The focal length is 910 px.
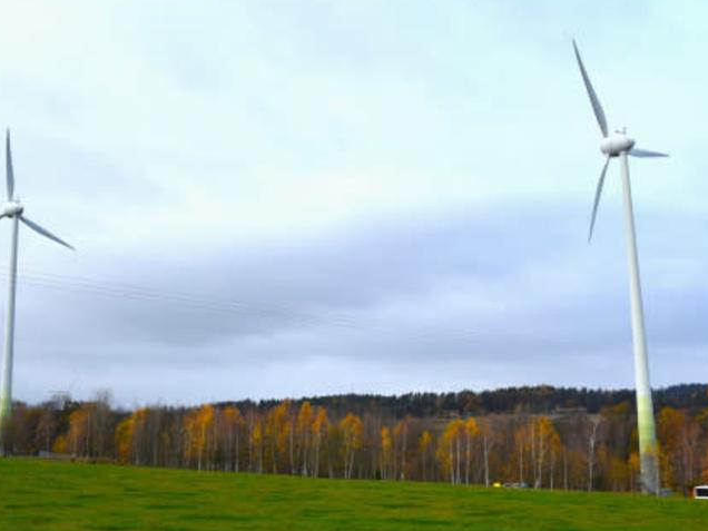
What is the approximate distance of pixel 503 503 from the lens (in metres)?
36.4

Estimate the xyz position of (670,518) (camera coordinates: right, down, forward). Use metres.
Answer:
(11.48, 9.16, 32.88)

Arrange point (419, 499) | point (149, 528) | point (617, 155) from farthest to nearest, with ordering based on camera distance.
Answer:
point (617, 155)
point (419, 499)
point (149, 528)

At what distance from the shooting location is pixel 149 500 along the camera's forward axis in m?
32.9

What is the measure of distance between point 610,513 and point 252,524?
1451 cm

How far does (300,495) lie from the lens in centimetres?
3677

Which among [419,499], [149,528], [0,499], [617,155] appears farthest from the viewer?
[617,155]

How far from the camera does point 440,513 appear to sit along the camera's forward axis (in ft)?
105

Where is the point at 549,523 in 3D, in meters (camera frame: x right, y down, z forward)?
(6.45, 8.53, 30.05)

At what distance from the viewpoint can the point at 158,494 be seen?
1380 inches

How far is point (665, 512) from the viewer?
3493cm

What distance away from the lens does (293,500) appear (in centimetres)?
3492

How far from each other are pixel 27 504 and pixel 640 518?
21.2 meters

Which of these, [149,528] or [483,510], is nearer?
[149,528]

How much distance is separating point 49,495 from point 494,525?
15842mm

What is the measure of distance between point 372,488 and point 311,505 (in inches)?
405

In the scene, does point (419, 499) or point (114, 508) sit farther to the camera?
point (419, 499)

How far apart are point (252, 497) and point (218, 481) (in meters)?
7.87

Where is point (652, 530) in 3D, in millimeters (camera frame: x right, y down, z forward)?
(9539, 8452, 28963)

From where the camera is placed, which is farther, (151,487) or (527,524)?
(151,487)

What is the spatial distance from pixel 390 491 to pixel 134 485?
11.1m

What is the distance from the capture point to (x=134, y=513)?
2891 centimetres

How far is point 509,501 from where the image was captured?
3760 cm
